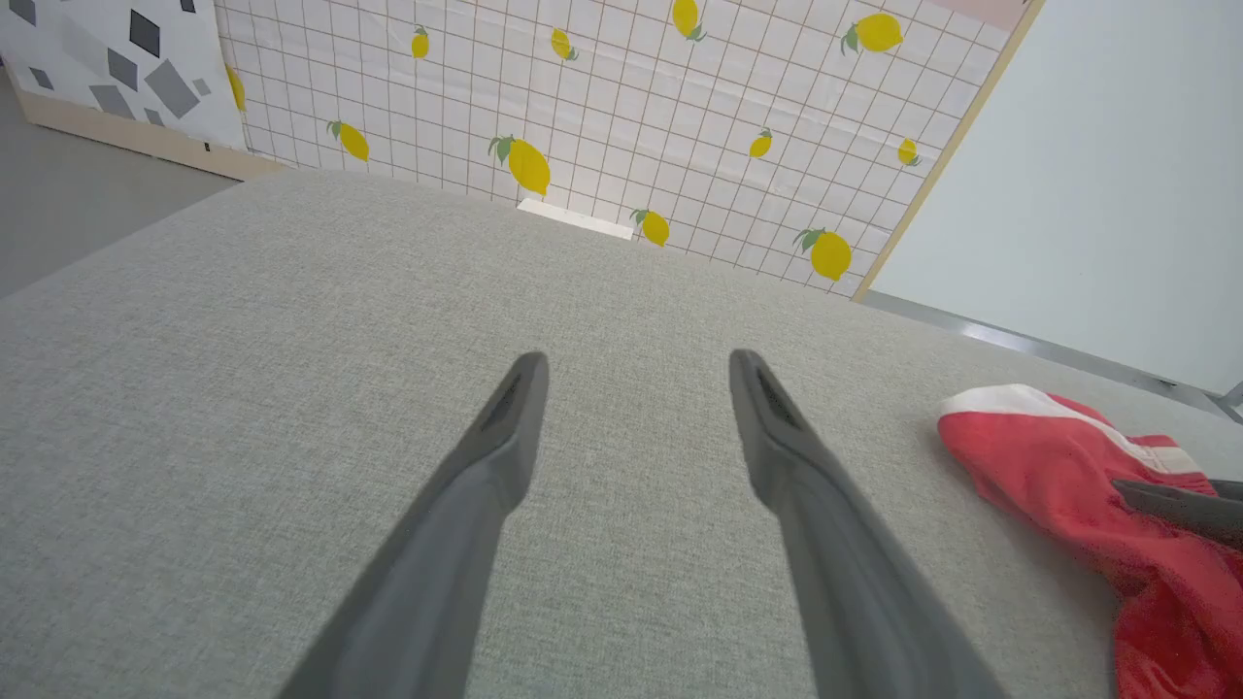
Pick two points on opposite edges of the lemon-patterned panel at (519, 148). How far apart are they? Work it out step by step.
True span ≈ 125.7 cm
Edge pixels: (251, 148), (944, 148)
Span in the image = 944 - 251 = 693 px
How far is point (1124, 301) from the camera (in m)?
1.032
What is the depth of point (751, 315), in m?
0.337
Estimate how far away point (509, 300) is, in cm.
28.3
